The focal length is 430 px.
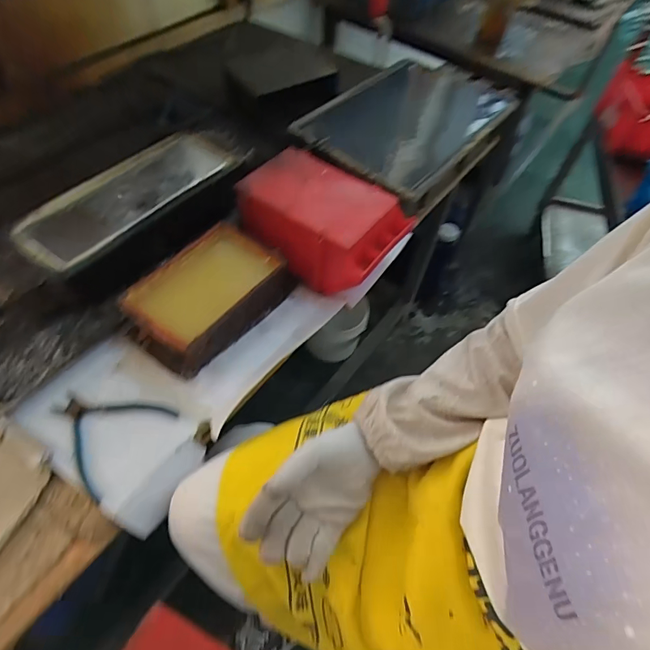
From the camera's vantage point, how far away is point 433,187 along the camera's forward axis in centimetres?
76.7

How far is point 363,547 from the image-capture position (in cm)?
41.8

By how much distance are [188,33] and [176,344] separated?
1614 millimetres

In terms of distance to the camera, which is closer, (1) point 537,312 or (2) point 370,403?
(1) point 537,312

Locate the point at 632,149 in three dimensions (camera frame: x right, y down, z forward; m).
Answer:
(1.023, -0.581, 1.422)

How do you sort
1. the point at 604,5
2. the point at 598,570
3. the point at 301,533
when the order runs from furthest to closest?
1. the point at 604,5
2. the point at 301,533
3. the point at 598,570

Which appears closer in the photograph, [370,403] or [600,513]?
[600,513]

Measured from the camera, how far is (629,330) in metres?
0.244

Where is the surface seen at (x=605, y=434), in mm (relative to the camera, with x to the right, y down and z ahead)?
(153, 60, 228)

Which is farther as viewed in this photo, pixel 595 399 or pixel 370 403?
pixel 370 403

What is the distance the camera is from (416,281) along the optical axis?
148.5cm

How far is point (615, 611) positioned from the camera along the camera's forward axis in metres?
0.201

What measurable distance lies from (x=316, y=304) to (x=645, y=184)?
104.1 centimetres

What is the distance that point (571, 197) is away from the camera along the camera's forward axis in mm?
1815

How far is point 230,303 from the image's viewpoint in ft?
2.053

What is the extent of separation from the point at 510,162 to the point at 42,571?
225.3 cm

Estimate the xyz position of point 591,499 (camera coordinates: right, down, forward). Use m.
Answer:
(0.144, 0.095, 0.227)

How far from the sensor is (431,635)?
1.183ft

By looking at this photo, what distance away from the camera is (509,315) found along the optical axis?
0.412m

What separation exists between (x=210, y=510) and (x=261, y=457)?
76 mm

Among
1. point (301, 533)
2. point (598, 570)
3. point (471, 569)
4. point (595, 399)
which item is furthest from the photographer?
point (301, 533)

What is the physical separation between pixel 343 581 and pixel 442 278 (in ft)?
4.812
